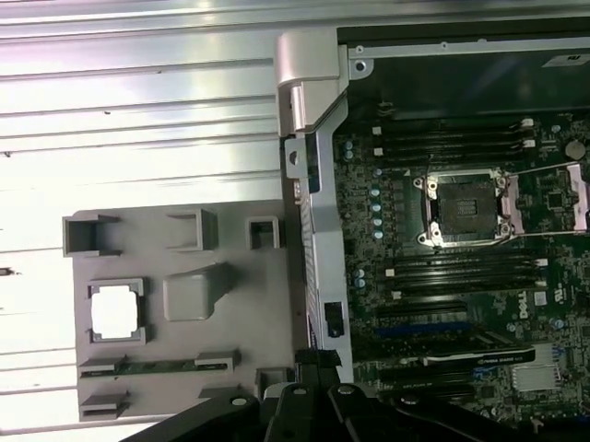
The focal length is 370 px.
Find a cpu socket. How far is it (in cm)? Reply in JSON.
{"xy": [464, 214], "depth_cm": 35.9}
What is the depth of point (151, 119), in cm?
37.6
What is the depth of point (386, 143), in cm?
36.0
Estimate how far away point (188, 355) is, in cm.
36.2
